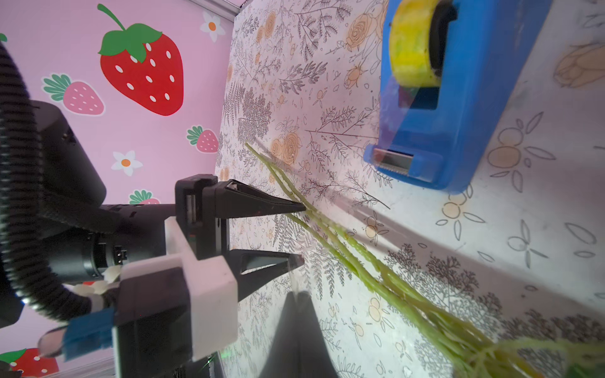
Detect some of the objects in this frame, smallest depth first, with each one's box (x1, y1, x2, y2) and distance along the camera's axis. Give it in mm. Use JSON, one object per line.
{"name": "blue tape dispenser", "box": [364, 0, 552, 193], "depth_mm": 99}
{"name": "yellow tape roll", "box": [389, 0, 445, 87], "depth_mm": 102}

